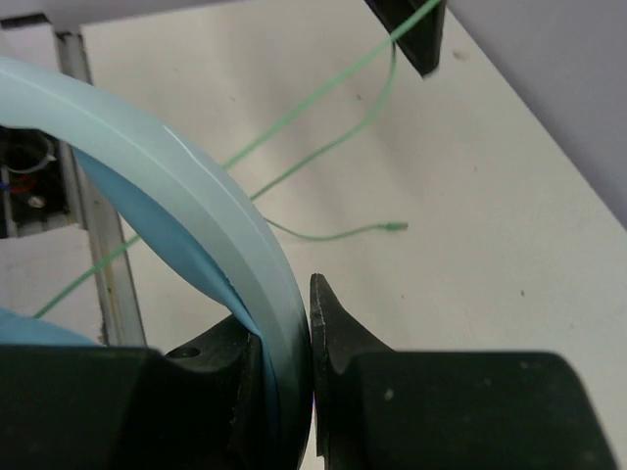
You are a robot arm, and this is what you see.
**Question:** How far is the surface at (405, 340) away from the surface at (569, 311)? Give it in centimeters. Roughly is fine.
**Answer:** approx 24 centimeters

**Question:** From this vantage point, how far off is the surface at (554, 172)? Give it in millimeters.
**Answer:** Its depth is about 621 millimeters.

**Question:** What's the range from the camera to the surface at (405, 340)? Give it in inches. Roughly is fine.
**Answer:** About 19 inches from the camera.

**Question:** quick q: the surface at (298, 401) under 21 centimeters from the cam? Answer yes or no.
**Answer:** yes

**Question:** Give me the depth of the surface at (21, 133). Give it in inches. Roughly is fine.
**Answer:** About 19 inches from the camera.

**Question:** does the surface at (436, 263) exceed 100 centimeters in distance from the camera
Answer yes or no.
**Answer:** no

